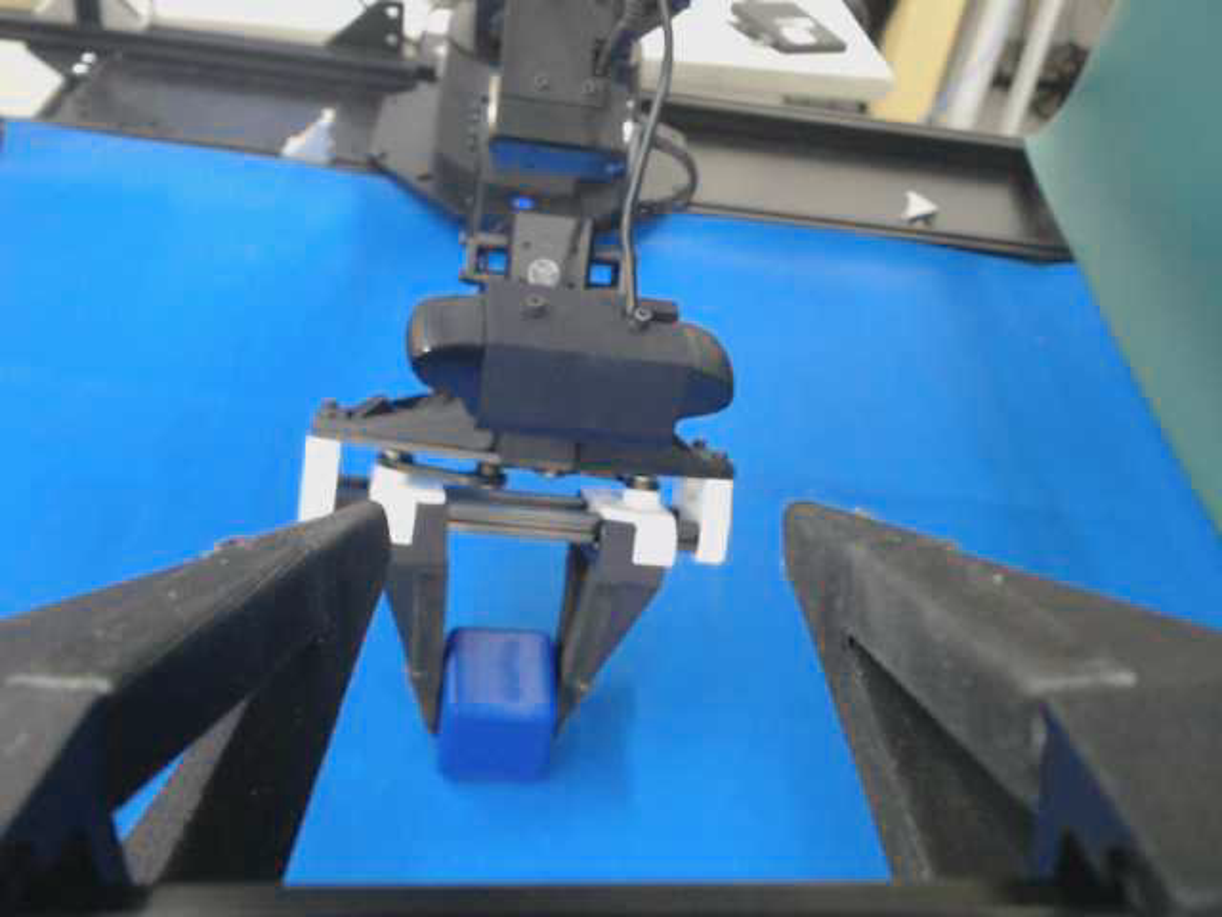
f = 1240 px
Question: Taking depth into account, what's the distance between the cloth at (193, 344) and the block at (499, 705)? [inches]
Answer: Around 11.4in, point to point.

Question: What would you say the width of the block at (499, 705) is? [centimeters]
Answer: Maybe 3.9cm.

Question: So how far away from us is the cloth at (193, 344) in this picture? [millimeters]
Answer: Approximately 609mm.

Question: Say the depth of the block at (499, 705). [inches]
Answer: Its depth is about 16.5in.

